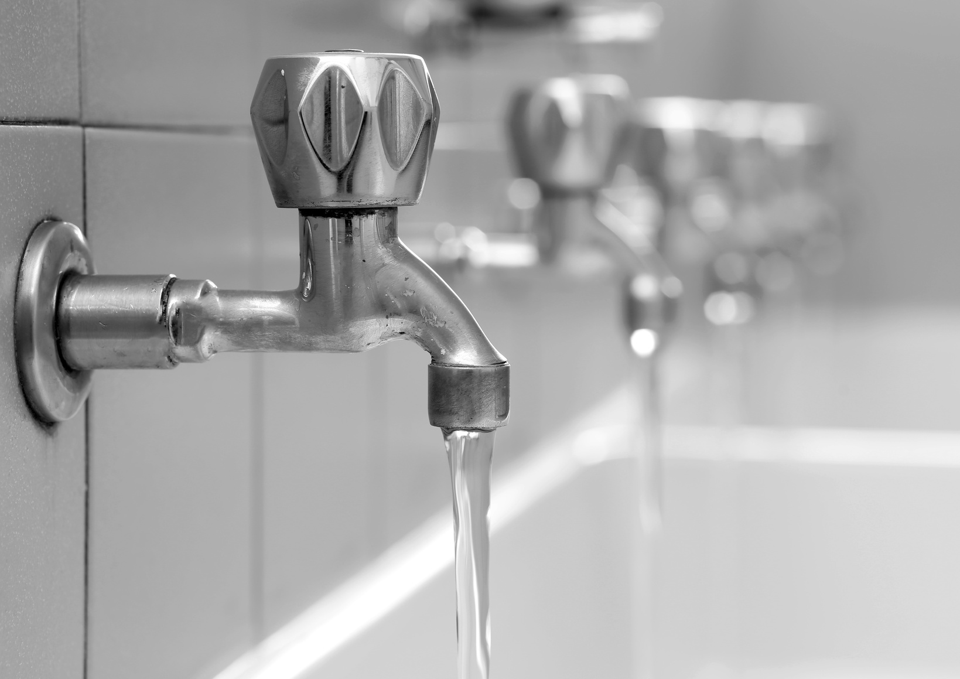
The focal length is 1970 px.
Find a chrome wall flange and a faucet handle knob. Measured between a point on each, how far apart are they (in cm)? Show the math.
Chrome wall flange: pixel (40, 321), depth ≈ 58.6 cm
Faucet handle knob: pixel (345, 129), depth ≈ 54.4 cm
Gap across the image ≈ 10.8 cm
Depth gap = 58.6 - 54.4 = 4.2 cm
Total distance = √(gap across the image² + depth gap²) = √(10.8² + 4.2²) = 11.6 cm
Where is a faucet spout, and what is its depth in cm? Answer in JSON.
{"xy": [334, 300], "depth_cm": 57.8}
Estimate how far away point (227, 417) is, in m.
0.758
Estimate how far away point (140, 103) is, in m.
0.665
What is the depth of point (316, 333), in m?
0.583
